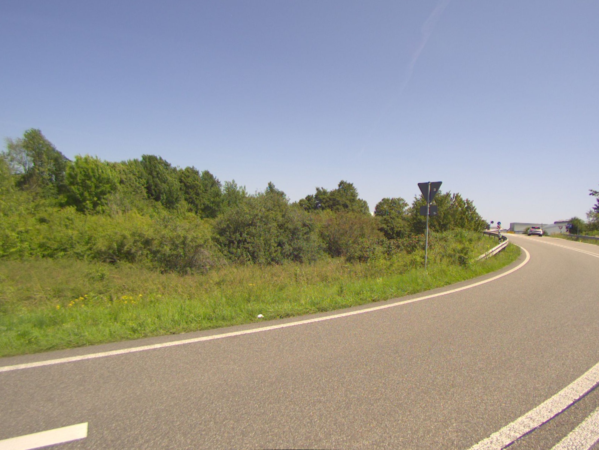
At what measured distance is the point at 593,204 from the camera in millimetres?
51364

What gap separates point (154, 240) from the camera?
56.8ft

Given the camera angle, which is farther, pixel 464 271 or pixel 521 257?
pixel 521 257

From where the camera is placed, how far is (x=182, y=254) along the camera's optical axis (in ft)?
59.5

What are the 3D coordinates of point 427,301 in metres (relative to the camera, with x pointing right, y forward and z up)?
(2.71, 7.82, -1.55)

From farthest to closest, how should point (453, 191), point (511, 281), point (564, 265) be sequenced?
1. point (453, 191)
2. point (564, 265)
3. point (511, 281)

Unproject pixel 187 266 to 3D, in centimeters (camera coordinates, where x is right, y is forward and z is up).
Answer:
(-501, 1635, -176)

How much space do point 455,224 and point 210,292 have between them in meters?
33.3

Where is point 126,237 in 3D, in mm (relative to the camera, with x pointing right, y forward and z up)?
(-9085, 19276, -623)

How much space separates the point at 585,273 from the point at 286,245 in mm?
13910

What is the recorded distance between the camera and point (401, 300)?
26.2ft

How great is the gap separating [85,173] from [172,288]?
169 feet

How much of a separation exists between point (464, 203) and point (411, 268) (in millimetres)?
30227

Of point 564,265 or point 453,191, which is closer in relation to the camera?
point 564,265

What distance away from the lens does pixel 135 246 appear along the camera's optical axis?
54.6 feet

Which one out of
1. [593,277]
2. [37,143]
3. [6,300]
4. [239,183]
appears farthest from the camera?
[239,183]

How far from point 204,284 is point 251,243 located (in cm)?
1130

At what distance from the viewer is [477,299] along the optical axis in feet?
27.0

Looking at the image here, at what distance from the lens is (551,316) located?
21.7 ft

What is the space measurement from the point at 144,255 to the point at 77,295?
11686 millimetres

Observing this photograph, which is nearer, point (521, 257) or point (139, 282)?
point (139, 282)

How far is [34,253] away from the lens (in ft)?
63.2

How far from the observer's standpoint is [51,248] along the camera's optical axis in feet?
65.4
